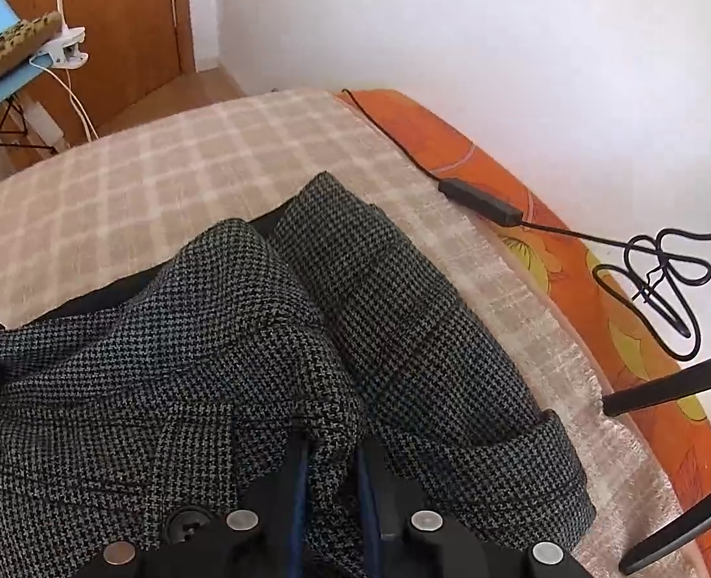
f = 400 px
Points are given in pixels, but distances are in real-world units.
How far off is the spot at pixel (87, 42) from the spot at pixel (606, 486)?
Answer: The distance is about 152.6 centimeters.
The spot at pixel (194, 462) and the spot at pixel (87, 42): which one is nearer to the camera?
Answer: Going with the spot at pixel (194, 462).
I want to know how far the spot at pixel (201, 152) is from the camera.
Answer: 31.1 centimeters.
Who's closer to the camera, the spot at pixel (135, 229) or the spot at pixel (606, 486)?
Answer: Should be the spot at pixel (606, 486).
